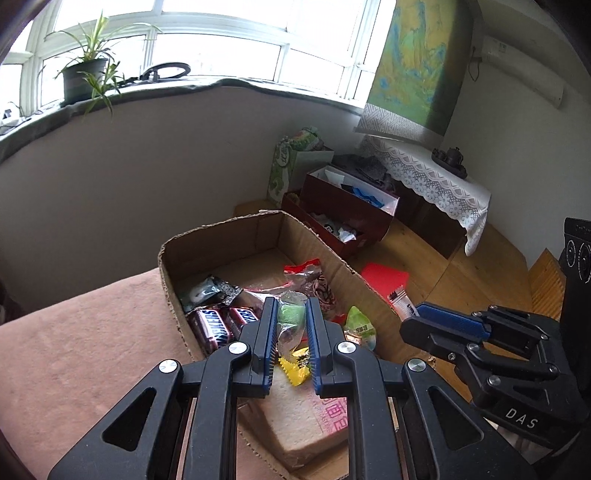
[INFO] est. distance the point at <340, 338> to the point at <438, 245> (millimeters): 1340
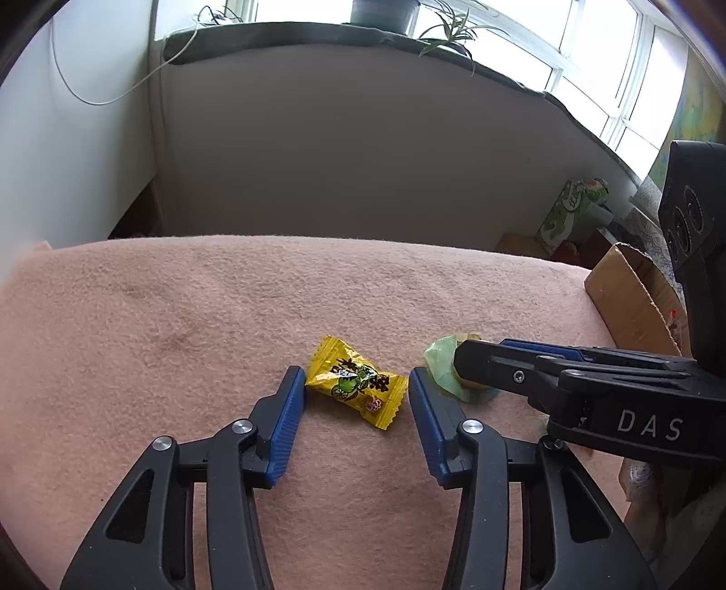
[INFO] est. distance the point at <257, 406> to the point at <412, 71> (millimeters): 590
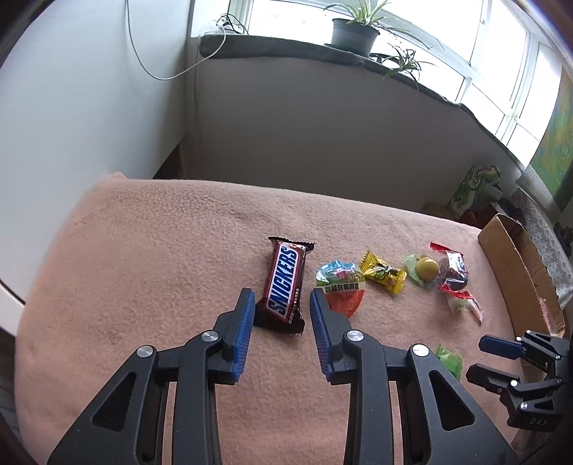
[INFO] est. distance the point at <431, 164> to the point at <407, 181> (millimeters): 128
